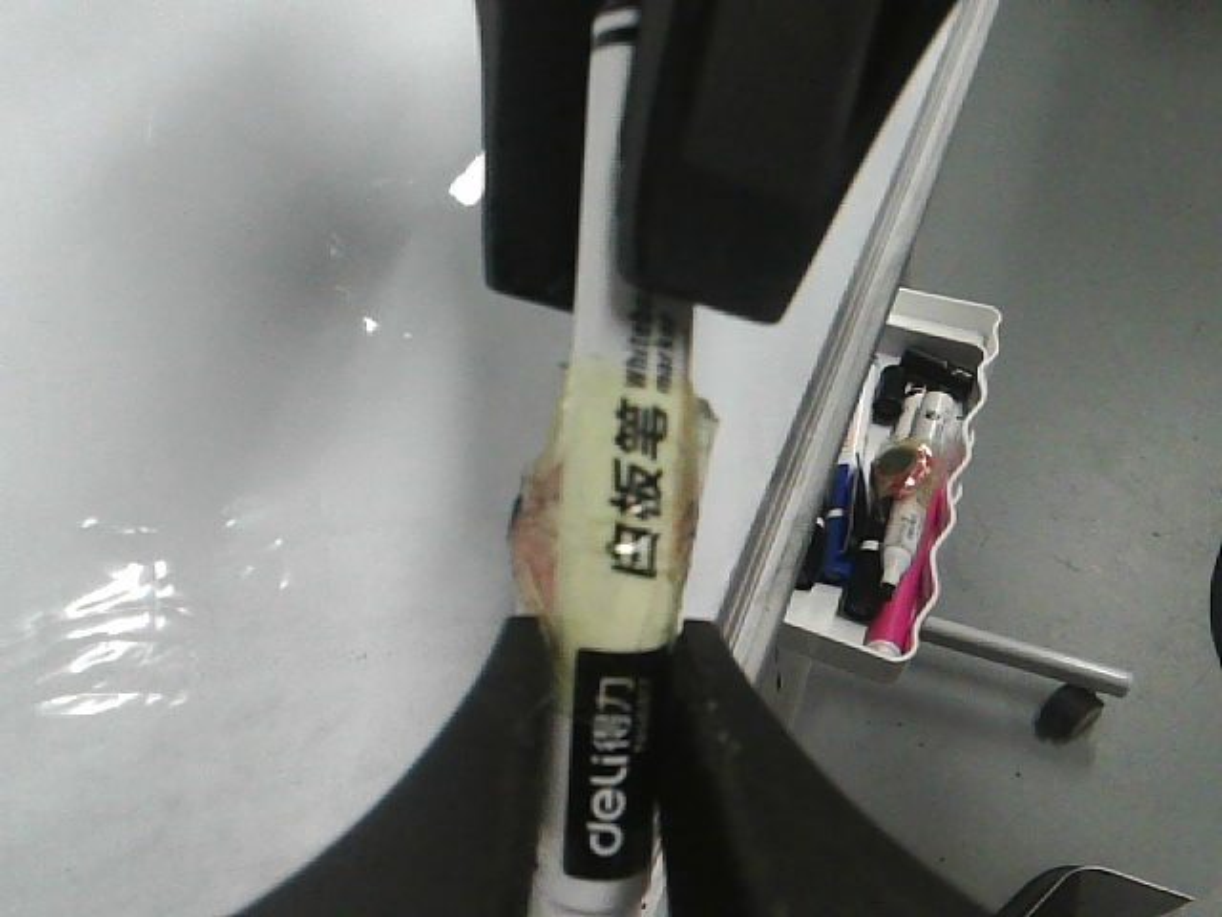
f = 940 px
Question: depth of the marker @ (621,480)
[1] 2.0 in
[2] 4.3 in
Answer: 2

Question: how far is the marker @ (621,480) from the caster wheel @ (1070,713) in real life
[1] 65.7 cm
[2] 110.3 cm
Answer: 2

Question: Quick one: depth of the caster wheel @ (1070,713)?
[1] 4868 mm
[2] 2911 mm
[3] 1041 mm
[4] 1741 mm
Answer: 3

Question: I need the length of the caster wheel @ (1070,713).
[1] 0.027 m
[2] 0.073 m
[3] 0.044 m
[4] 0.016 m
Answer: 2

